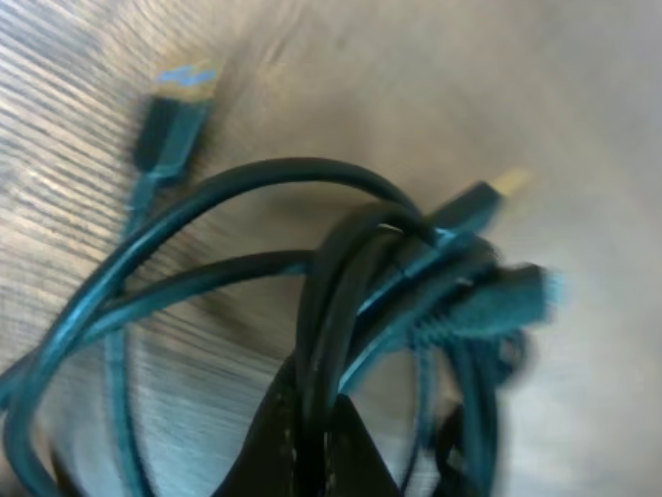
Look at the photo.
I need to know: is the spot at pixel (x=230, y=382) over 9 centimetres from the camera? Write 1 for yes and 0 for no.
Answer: 1
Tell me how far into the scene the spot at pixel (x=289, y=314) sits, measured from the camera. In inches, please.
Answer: 6.3
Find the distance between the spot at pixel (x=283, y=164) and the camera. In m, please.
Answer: 0.135
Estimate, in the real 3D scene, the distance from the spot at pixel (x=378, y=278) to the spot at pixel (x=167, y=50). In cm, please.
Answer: 7.3
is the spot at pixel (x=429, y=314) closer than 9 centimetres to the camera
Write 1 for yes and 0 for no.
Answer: 0
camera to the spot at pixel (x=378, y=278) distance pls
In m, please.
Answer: 0.111
